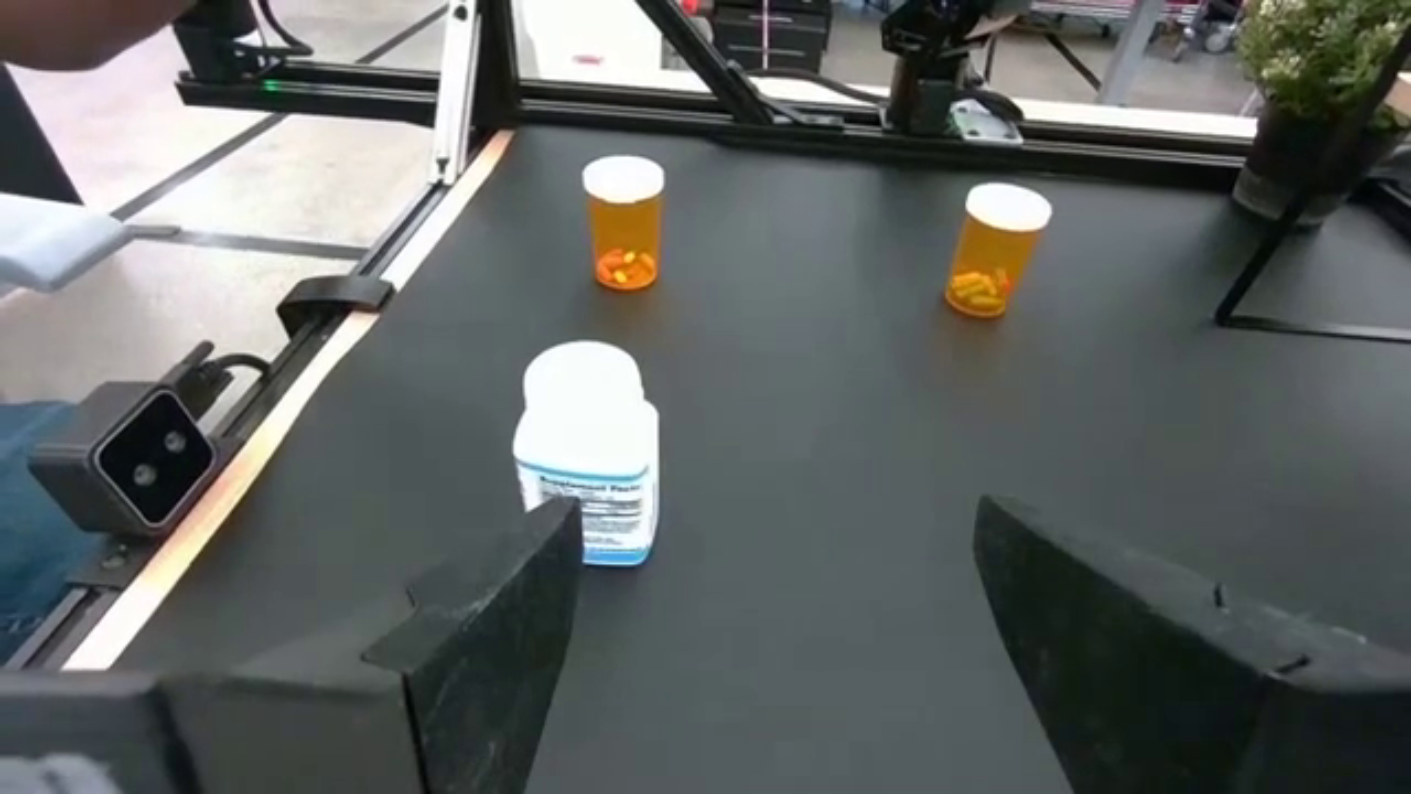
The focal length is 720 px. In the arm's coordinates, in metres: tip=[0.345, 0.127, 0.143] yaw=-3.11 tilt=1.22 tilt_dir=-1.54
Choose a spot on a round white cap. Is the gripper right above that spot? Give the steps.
Round white cap: pixel (625, 177)
Going straight down, the gripper lands: below the picture
Offset right in the picture ≈ -0.059 m
Offset up in the picture ≈ 0.316 m
Picture right, in the arm's axes = (cos(yaw), sin(yaw)) = (cos(-3.11), sin(-3.11)) = (-1.000, -0.032)
Picture up, in the arm's axes = (-sin(yaw), cos(yaw)) = (0.032, -1.000)
Move = offset right × picture right + offset up × picture up = -0.059 × (-1.000, -0.032) + 0.316 × (0.032, -1.000) = (0.069, -0.314) m
Target = tip + move = (0.345, 0.127) + (0.069, -0.314) = (0.414, -0.187) m
Distance to move = √(0.069² + (-0.314)²) = 0.321 m
Lined up (within 0.02 m)? 0.321 ≥ 0.02, so no
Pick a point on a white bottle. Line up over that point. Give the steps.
White bottle: pixel (585, 433)
Going straight down, the gripper lands: below the picture
Offset right in the picture ≈ -0.053 m
Offset up in the picture ≈ 0.106 m
Picture right, in the arm's axes = (cos(yaw), sin(yaw)) = (cos(-3.11), sin(-3.11)) = (-1.000, -0.032)
Picture up, in the arm's axes = (-sin(yaw), cos(yaw)) = (0.032, -1.000)
Move = offset right × picture right + offset up × picture up = -0.053 × (-1.000, -0.032) + 0.106 × (0.032, -1.000) = (0.056, -0.104) m
Target = tip + move = (0.345, 0.127) + (0.056, -0.104) = (0.401, 0.023) m
Distance to move = √(0.056² + (-0.104)²) = 0.118 m
Lined up before moving (within 0.02 m)? 0.118 ≥ 0.02, so no
